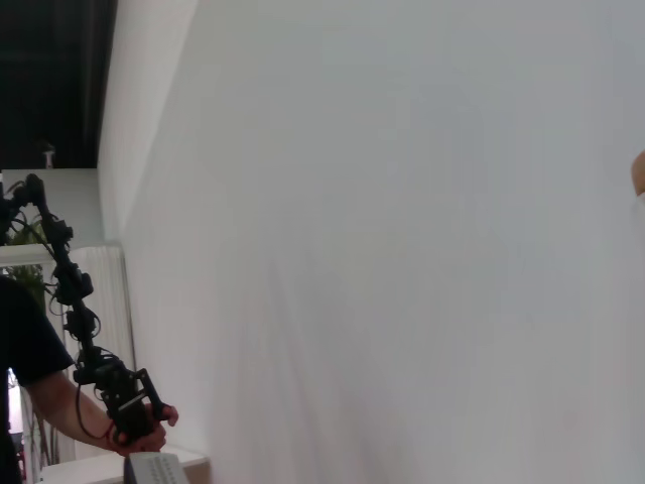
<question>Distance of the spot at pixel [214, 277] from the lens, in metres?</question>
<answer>Roughly 1.396 metres.</answer>
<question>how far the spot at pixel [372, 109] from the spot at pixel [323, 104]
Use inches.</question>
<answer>My estimate is 5.3 inches.</answer>
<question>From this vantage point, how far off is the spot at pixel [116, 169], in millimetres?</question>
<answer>I'd estimate 2623 millimetres.</answer>
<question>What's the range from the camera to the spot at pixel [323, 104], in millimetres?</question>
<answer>About 862 millimetres from the camera.</answer>
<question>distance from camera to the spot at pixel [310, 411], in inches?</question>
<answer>Estimated at 37.4 inches.</answer>
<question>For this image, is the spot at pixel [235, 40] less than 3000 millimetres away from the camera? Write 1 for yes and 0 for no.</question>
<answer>1</answer>
